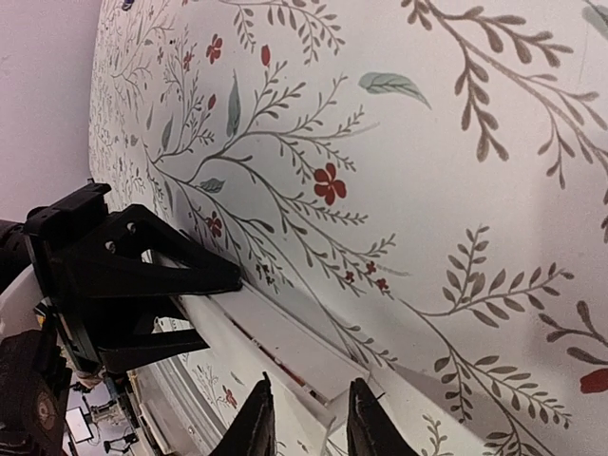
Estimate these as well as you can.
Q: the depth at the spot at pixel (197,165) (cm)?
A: Depth: 18.0 cm.
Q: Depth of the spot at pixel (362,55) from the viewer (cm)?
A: It's roughly 8.9 cm from the lens.
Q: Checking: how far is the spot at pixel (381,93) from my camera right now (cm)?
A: Roughly 8.7 cm from the viewpoint.
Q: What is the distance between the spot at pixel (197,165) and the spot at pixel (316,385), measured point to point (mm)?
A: They're about 136 mm apart.
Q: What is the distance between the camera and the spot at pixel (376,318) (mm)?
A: 103 mm or so.
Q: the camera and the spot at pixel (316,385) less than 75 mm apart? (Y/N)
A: N
